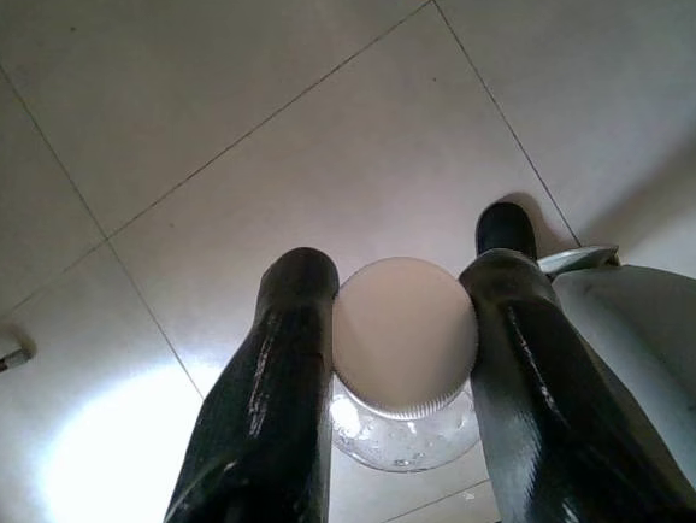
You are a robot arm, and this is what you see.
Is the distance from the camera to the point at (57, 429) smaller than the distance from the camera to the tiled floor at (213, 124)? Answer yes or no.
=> no
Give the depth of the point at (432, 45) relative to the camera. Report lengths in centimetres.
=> 59.0 centimeters
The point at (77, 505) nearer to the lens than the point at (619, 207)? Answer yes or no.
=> no
